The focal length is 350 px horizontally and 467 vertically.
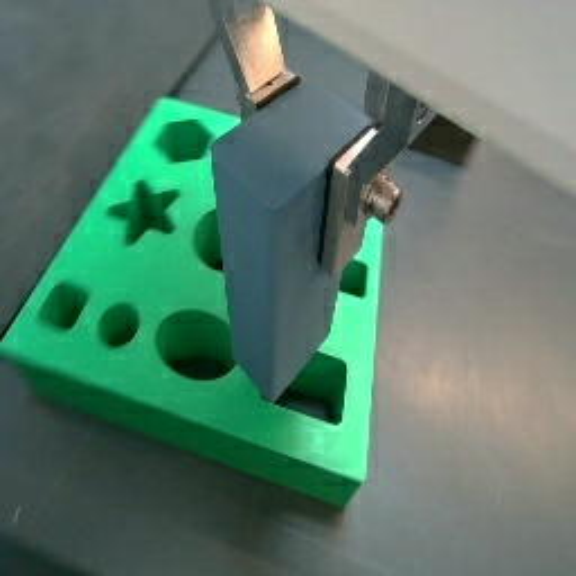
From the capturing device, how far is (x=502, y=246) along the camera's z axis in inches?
14.34

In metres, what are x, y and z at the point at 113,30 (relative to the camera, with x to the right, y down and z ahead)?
(-0.179, -0.209, 0.373)

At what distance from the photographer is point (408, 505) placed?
238 mm

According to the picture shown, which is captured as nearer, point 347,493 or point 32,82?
point 347,493

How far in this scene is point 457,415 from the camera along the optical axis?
272 millimetres

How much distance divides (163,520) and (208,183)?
0.19m

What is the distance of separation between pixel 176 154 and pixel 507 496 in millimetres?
356

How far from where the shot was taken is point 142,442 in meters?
0.24

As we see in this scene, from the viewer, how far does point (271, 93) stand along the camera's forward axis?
0.13m

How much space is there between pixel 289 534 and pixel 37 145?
314mm

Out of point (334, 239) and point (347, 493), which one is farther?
point (347, 493)

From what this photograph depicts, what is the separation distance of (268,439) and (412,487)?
0.11 metres

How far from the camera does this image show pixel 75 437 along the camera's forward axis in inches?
9.41

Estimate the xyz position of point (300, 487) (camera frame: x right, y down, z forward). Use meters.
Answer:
(0.012, 0.095, 0.227)

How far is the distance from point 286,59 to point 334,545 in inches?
18.44

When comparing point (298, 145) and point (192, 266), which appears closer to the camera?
point (298, 145)

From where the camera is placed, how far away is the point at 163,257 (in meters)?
0.26

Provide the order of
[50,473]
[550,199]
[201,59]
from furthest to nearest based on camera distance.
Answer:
1. [201,59]
2. [550,199]
3. [50,473]

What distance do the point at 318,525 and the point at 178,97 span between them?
0.39 metres

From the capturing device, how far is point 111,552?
211mm

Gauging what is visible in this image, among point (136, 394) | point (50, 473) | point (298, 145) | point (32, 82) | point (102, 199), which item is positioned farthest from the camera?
point (32, 82)

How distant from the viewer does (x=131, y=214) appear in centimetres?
28.7

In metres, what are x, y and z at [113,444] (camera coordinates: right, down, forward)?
(-0.115, 0.079, 0.240)
